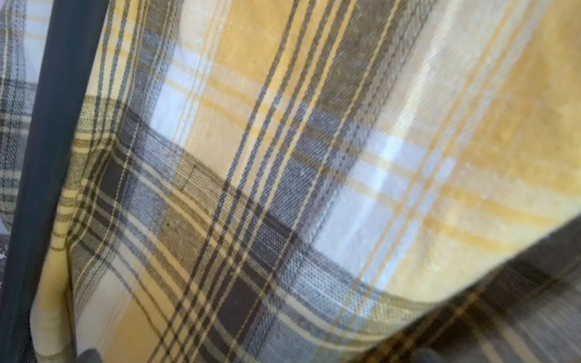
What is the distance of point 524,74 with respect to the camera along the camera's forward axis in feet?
0.32

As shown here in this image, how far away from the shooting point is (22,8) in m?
0.15

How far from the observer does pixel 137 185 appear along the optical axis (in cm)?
17.5

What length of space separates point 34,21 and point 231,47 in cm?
10.5

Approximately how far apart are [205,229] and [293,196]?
5.2cm

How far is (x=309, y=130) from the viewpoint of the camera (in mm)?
131

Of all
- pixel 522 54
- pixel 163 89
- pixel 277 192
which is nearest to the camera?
pixel 522 54

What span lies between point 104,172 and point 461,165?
7.05 inches

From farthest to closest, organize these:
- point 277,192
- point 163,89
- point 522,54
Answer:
point 163,89, point 277,192, point 522,54

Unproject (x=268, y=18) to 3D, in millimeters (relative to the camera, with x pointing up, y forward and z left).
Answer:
(64, 137, 10)

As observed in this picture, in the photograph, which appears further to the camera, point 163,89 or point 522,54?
point 163,89

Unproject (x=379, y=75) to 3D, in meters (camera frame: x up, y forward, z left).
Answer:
(0.034, 0.115, -0.030)

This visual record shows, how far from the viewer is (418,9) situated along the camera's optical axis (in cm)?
10.9

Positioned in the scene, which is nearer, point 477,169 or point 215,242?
point 477,169

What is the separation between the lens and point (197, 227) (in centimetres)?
15.9

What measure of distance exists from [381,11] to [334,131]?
0.04 metres

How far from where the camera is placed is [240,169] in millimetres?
148

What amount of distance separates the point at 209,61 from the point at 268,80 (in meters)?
0.03

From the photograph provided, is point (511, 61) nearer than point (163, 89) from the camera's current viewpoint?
Yes

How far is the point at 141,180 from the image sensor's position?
0.569 ft

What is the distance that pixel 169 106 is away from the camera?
163 millimetres

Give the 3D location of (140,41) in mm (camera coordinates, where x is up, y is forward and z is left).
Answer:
(67, 160, 78)

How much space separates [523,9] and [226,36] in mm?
107
